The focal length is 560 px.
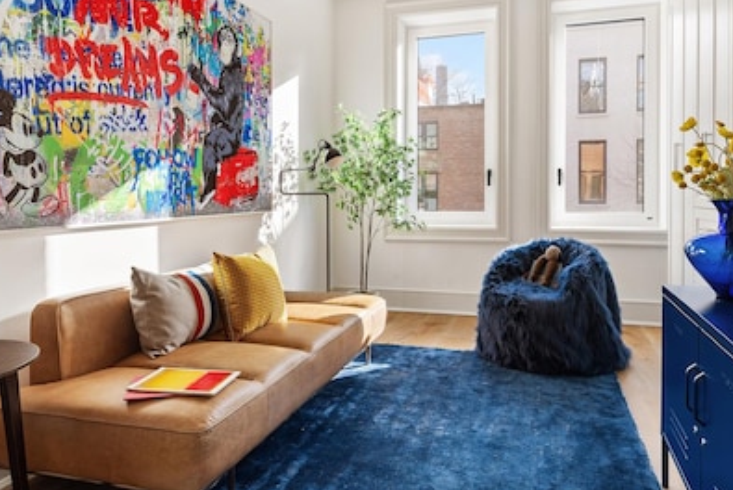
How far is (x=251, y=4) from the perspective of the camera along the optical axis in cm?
352

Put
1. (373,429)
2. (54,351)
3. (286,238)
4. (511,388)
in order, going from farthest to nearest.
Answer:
(286,238), (511,388), (373,429), (54,351)

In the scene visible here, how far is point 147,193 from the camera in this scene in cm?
266

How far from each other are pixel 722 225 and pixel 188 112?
242 centimetres

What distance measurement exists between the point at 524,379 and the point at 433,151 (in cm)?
235

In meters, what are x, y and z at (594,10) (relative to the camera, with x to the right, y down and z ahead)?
(1.83, -1.88, 4.33)

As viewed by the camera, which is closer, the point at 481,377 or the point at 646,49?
the point at 481,377

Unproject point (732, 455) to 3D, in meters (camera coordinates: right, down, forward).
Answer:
(0.78, 0.45, 1.22)

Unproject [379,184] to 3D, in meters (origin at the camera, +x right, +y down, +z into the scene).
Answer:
(0.10, -0.47, 4.29)

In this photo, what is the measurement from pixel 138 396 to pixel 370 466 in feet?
2.87

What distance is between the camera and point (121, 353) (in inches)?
90.3

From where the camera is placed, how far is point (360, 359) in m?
3.52

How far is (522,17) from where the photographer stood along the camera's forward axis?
170 inches

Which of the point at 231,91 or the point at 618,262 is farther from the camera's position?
the point at 618,262

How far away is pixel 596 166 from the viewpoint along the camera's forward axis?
4431 mm

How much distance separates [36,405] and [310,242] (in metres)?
2.84

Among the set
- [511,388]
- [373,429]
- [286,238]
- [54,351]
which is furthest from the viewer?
[286,238]

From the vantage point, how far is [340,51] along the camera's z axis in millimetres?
4838

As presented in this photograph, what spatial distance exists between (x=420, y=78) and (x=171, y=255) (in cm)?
286

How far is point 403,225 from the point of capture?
438cm

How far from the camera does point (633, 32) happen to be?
14.1 ft

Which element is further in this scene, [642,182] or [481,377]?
[642,182]

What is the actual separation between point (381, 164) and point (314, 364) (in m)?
2.18
